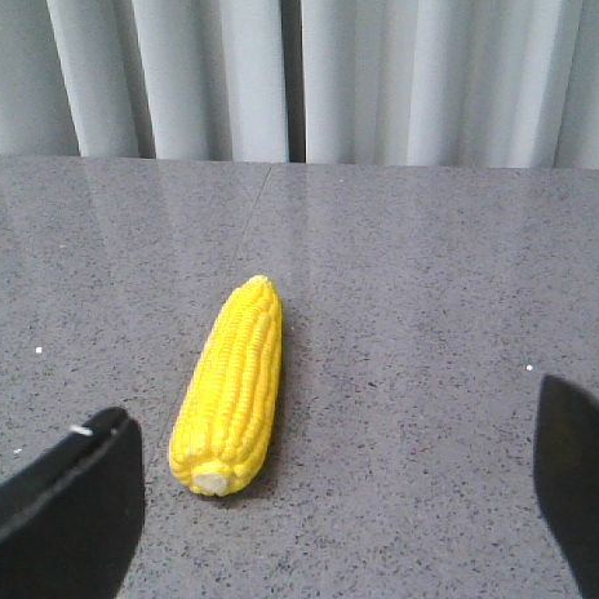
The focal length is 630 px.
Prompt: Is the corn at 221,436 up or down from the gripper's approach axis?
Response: Down.

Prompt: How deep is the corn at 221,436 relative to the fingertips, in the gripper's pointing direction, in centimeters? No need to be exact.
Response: 17 centimeters.

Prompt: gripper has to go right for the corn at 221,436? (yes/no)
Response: No.

